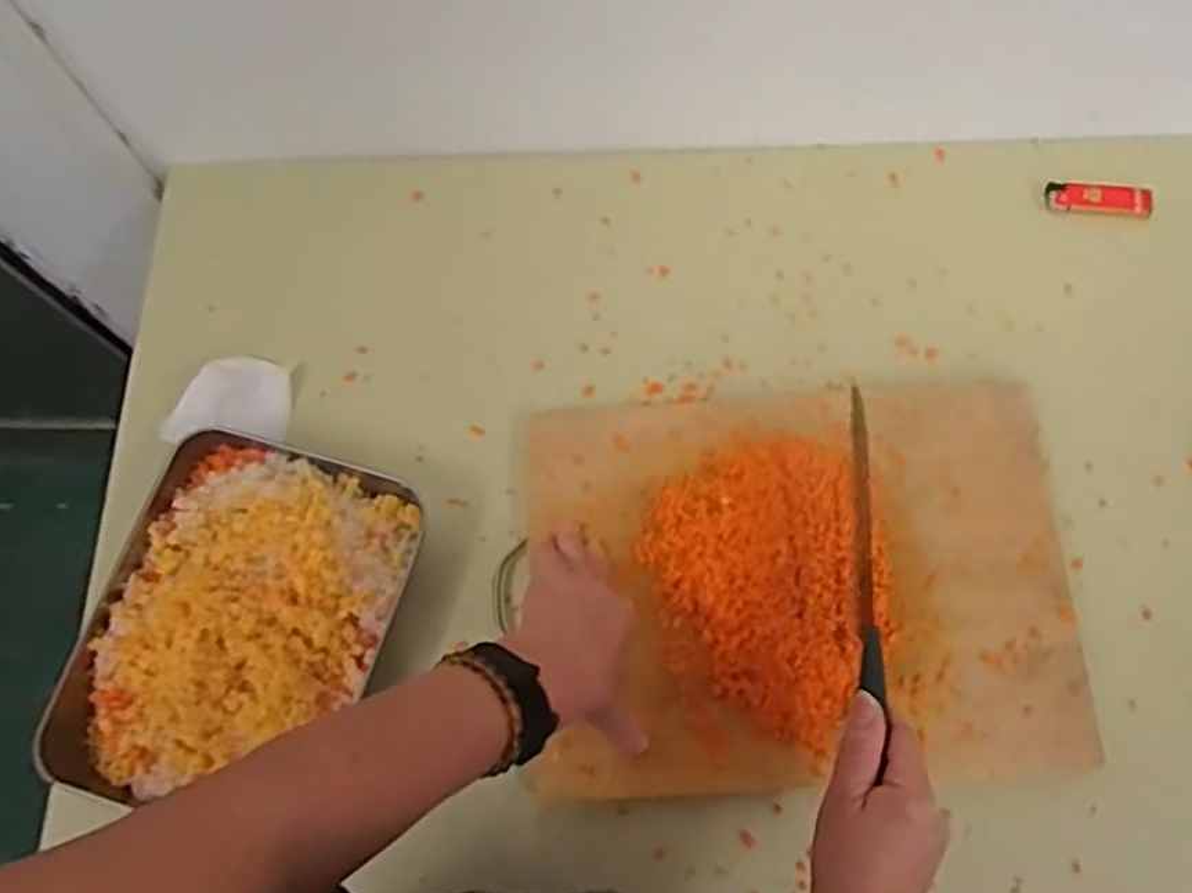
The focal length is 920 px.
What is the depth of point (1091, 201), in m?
0.738
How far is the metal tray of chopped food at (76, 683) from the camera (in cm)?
63.4
